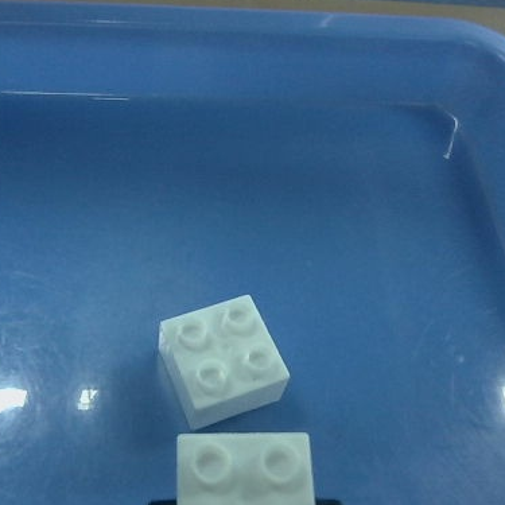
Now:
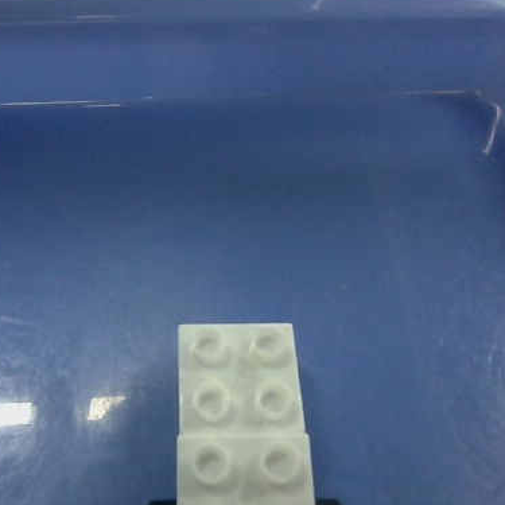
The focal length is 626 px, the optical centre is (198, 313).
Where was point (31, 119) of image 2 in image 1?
[49, 107]
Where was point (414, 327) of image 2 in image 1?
[368, 304]
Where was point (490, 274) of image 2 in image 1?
[438, 263]
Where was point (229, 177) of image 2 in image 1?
[220, 168]
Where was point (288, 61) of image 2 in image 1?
[277, 69]
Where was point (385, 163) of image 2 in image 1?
[356, 164]
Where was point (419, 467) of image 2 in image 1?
[363, 417]
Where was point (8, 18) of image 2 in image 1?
[35, 18]
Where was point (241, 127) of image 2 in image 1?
[233, 125]
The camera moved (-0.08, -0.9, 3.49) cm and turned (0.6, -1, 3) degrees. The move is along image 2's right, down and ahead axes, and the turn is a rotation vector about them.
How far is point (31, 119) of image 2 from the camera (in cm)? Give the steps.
In image 1: (49, 107)
Lens distortion: small
Corrected for the turn = (49, 107) rotated by (-0.6, 1, -3) degrees = (51, 123)
Parallax in x = 51 - 31 = 20 px
Pixels from centre = 51 - 198 = -147 px
Depth = (focal length * move right - pixels from centre * move ahead) / parallax = (626 * (-0.08) - (-147) * 3.49) / 20 = (-50.08 - (-513.03)) / 20 = 462.95 / 20 = 23.1 cm
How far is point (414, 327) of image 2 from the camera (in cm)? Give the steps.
In image 1: (368, 304)
Lens distortion: small
Corrected for the turn = (368, 304) rotated by (-0.6, 1, -3) degrees = (379, 301)
Parallax in x = 379 - 414 = -35 px
Pixels from centre = 379 - 198 = 181 px
Depth = (focal length * move right - pixels from centre * move ahead) / parallax = (626 * (-0.08) - 181 * 3.49) / (-35) = (-50.08 - 631.69) / (-35) = -681.77 / (-35) = 19.5 cm
